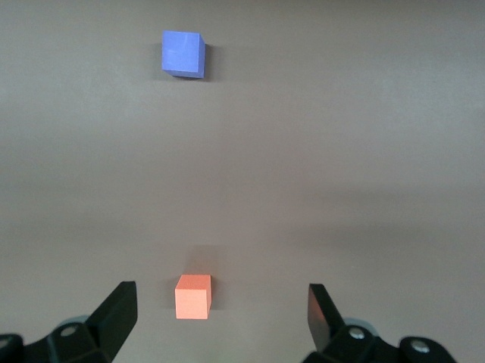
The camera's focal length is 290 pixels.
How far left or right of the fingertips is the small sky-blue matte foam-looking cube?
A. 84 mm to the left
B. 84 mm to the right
A
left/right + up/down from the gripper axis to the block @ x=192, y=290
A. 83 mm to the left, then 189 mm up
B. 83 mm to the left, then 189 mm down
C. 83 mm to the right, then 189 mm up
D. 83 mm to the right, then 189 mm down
B
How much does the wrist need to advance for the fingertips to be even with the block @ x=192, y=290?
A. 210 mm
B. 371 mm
B
